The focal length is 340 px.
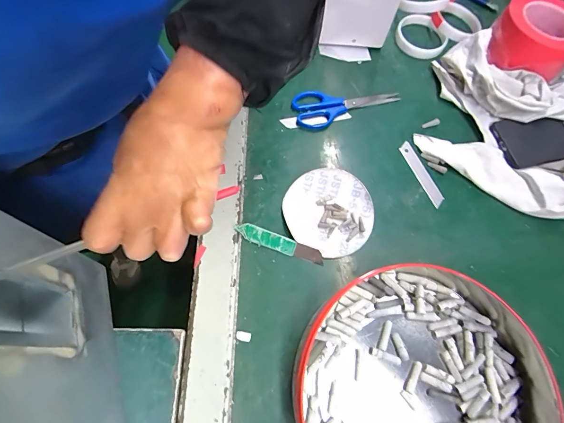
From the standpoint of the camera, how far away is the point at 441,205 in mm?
452

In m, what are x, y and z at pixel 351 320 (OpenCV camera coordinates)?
(0.078, 0.123, 0.381)

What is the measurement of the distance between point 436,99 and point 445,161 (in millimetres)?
116

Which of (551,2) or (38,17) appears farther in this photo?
(551,2)

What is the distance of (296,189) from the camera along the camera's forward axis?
452mm

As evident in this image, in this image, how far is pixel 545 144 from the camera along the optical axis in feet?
1.600

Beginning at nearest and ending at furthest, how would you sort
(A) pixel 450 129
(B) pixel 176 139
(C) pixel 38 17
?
(C) pixel 38 17
(B) pixel 176 139
(A) pixel 450 129

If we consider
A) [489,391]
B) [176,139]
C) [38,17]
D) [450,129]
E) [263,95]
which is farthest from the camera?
[450,129]

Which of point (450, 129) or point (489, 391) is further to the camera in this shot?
point (450, 129)

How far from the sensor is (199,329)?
14.61 inches

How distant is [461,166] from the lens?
18.51 inches

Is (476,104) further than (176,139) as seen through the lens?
Yes

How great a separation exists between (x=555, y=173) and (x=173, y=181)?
0.495 metres

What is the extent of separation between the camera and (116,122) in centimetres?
37.6

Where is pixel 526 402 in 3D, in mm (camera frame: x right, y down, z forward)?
(260, 203, 356)

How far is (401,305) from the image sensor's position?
1.288 feet

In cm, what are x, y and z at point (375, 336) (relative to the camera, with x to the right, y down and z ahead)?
(10.7, 14.3, 38.4)

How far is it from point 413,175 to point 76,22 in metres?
0.412

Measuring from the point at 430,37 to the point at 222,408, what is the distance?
0.640 metres

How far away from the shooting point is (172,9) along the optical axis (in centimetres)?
23.9

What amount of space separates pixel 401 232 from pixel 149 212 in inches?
12.77

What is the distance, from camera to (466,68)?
0.506 meters

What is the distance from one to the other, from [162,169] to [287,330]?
9.51 inches
